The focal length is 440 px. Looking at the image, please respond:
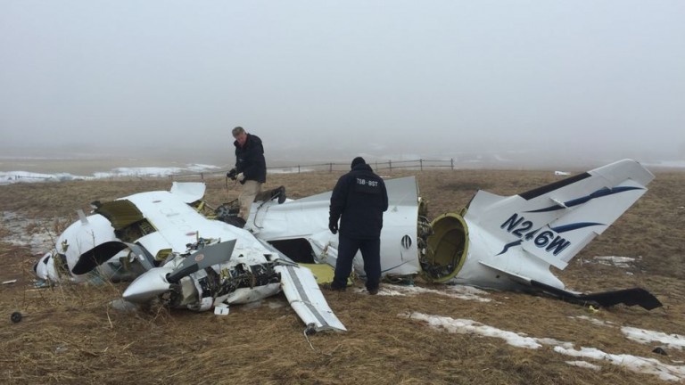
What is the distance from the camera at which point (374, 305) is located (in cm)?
577

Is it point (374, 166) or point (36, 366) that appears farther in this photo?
point (374, 166)

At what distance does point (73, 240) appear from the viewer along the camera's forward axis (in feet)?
23.8

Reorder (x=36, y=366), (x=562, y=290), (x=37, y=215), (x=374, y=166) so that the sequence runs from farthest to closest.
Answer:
1. (x=374, y=166)
2. (x=37, y=215)
3. (x=562, y=290)
4. (x=36, y=366)

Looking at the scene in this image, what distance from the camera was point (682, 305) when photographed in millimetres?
8062

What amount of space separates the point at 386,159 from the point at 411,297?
73.5 m

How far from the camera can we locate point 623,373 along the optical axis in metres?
3.94

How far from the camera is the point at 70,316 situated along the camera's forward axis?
15.0 feet

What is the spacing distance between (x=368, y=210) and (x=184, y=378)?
3.61 metres

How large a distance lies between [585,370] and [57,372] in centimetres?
436

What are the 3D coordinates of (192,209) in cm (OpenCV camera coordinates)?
(-263, 30, 773)

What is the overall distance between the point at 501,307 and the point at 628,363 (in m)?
2.09

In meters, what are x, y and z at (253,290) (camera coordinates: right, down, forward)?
(-1.09, 1.20, 5.44)

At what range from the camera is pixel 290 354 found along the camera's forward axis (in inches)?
151

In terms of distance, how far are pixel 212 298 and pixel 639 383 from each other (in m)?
4.28

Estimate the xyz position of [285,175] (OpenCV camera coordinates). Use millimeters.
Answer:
(-3884, -1193, 30266)

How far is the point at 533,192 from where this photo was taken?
763 cm

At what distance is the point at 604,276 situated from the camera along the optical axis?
10.4 metres

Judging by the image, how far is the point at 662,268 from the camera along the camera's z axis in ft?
36.3

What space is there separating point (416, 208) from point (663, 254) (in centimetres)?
857

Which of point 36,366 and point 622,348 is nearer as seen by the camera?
point 36,366

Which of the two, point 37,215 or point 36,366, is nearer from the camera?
point 36,366

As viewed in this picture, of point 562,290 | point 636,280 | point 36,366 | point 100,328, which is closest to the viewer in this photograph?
point 36,366
